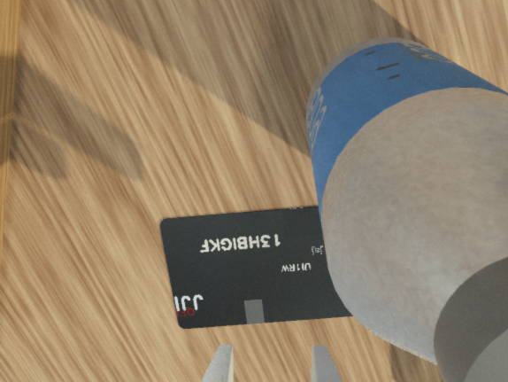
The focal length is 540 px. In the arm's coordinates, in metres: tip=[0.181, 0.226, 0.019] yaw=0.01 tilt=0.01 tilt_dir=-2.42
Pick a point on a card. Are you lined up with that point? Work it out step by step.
Card: at (250, 268)
Spot straight below the gripper: (274, 261)
Gap right in the picture ≈ -0.011 m
Gap up in the picture ≈ -0.003 m
Picture right, in the arm's axes = (cos(yaw), sin(yaw)) = (cos(0.01), sin(0.01)) = (1.000, 0.010)
Picture up, in the arm's axes = (-sin(yaw), cos(yaw)) = (-0.010, 1.000)
Move = gap right × picture right + gap up × picture up = -0.011 × (1.000, 0.010) + (-0.003) × (-0.010, 1.000) = (-0.011, -0.003) m
New position = tip + move = (0.181, 0.226) + (-0.011, -0.003) = (0.170, 0.223) m
Length of the move = √((-0.011)² + (-0.003)²) = 0.011 m
Lined up (within 0.02 m)? 0.011 < 0.02, so yes
